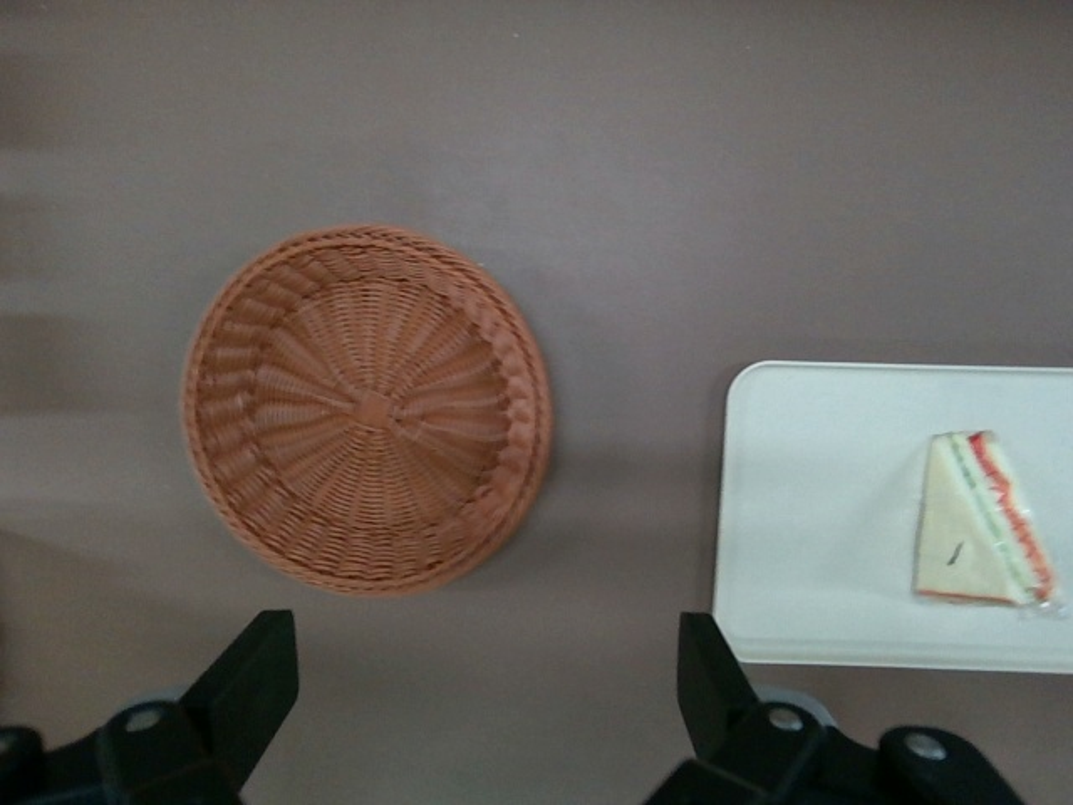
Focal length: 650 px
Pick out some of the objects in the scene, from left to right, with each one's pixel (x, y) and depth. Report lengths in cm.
1. brown wicker basket: [368, 410], 54.4 cm
2. white tray: [824, 468], 55.2 cm
3. triangular sandwich: [978, 540], 54.4 cm

